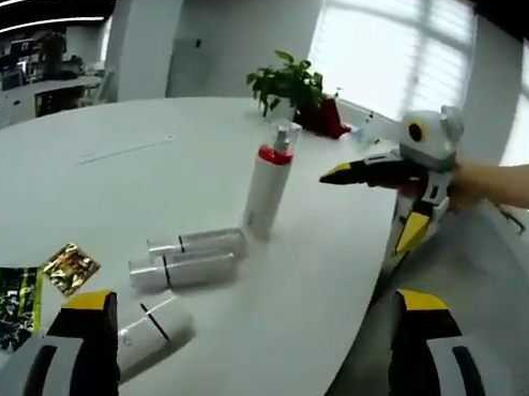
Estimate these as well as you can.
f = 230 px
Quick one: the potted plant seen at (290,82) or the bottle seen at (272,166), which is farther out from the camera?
potted plant
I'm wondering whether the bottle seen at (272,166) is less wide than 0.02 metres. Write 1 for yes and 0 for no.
0
